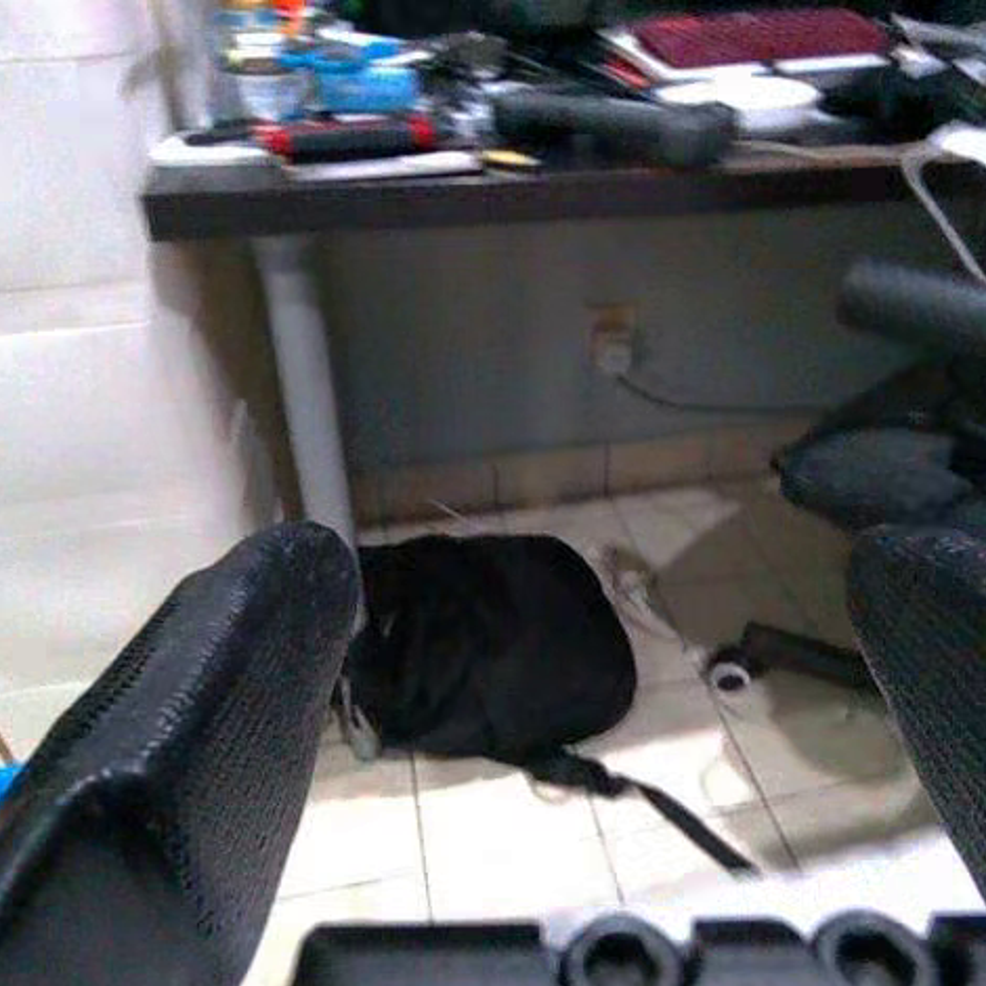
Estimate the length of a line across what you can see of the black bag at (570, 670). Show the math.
True span ≈ 23.9 cm
Edges: (533, 777), (601, 585)
Span in the image = √((601 − 533)² + (777 − 585)²) = 204 px
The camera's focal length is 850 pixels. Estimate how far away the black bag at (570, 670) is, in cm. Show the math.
Depth = focal length × true span / span in the image = 850 × 23.9 / 204 = 99.6 cm
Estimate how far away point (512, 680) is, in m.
0.93
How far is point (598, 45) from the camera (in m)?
0.90
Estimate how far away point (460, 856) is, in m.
0.88
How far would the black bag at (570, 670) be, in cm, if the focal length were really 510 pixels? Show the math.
Depth = focal length × true span / span in the image = 510 × 23.9 / 204 = 59.8 cm
